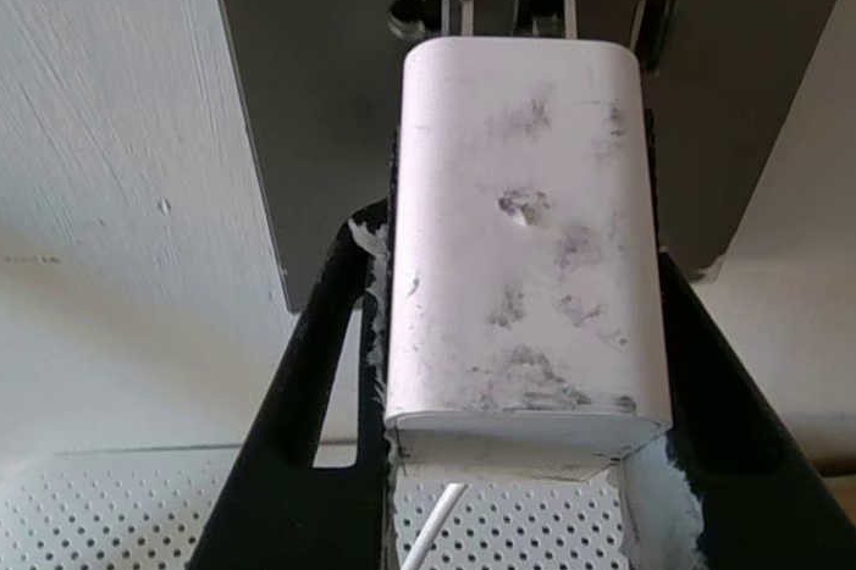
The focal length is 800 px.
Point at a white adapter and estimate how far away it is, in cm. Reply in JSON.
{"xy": [525, 336], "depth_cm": 8.6}
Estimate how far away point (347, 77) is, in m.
0.12
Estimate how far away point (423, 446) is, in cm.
9.2
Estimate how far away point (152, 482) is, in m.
0.20
